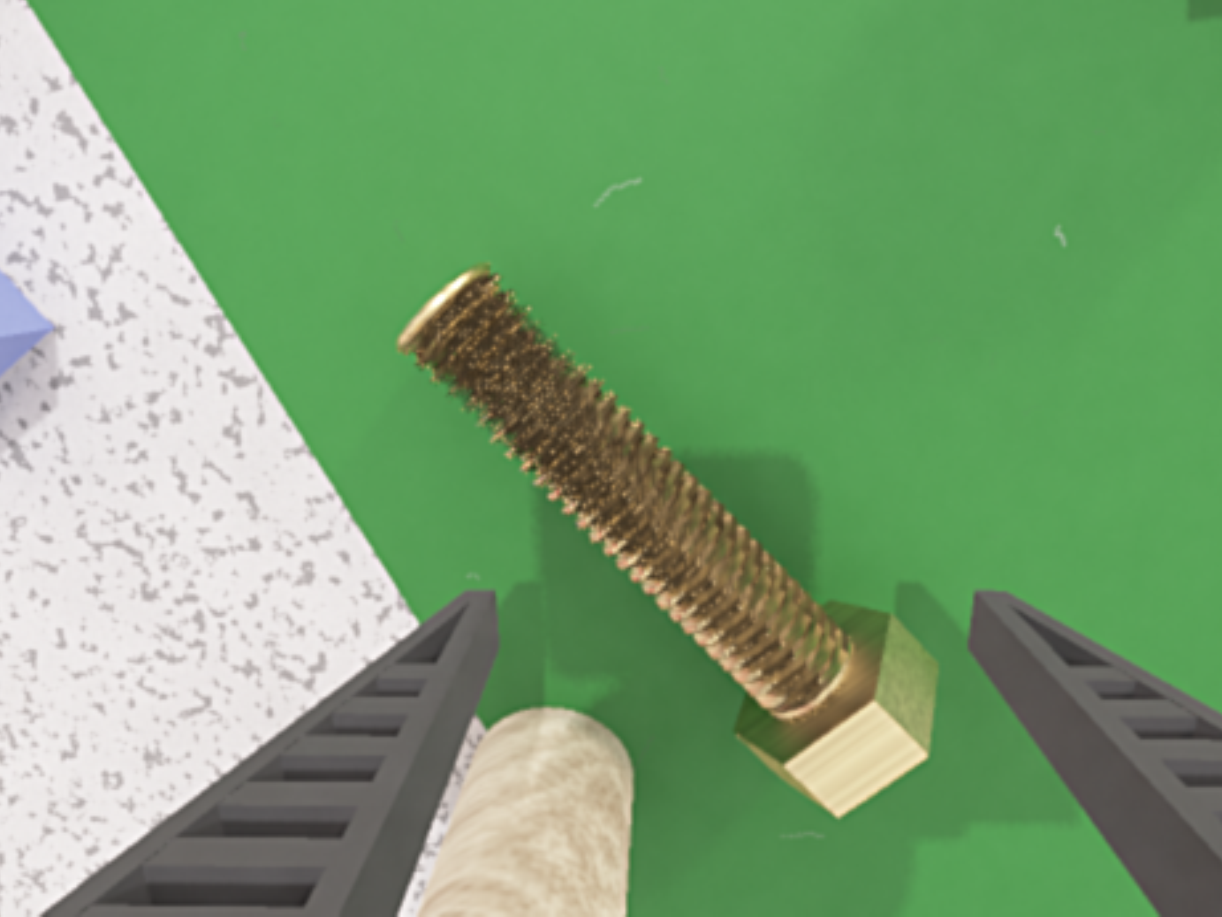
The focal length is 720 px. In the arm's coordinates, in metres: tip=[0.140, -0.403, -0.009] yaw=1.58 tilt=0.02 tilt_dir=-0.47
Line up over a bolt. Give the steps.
Bolt: at (645, 512)
Spot straight below the gripper: (725, 576)
Error right in the picture ≈ -0.012 m
Error up in the picture ≈ 0.011 m
Picture right, in the arm's axes = (cos(yaw), sin(yaw)) = (cos(1.58), sin(1.58)) = (-0.009, 1.000)
Picture up, in the arm's axes = (-sin(yaw), cos(yaw)) = (-1.000, -0.009)
Move = error right × picture right + error up × picture up = -0.012 × (-0.009, 1.000) + 0.011 × (-1.000, -0.009) = (-0.011, -0.012) m
Target = tip + move = (0.140, -0.403) + (-0.011, -0.012) = (0.129, -0.415) m
Length of the move = √((-0.011)² + (-0.012)²) = 0.016 m
Lined up to begin with (within 0.02 m)? 0.016 < 0.02, so yes
